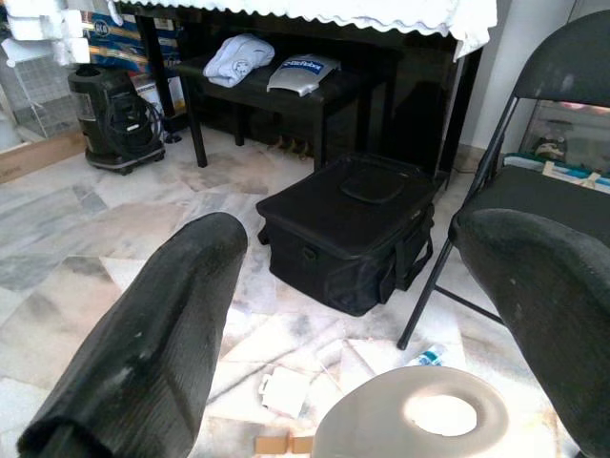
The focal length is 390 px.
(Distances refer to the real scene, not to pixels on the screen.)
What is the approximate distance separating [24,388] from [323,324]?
718mm

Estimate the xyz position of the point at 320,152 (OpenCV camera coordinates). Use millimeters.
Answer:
(41, -223, 1246)

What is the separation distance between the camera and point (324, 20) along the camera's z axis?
1.065 m

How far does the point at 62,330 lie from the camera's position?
0.994 metres

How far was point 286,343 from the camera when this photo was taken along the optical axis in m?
0.964

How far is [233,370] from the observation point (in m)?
0.908

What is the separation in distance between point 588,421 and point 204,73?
1.371 metres

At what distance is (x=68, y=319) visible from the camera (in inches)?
40.31

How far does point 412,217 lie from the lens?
39.74 inches

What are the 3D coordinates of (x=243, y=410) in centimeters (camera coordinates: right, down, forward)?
(-14.3, 41.9, 83.4)

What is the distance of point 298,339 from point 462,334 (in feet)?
1.389

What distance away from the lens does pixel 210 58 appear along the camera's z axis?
1.378 meters

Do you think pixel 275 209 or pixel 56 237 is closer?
pixel 275 209

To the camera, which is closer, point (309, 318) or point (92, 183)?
point (309, 318)

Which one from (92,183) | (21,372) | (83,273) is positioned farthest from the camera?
(92,183)

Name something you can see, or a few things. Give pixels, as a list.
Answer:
- dustpan handle (410, 416)

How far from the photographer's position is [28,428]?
61 mm

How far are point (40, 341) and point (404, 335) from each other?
926 millimetres
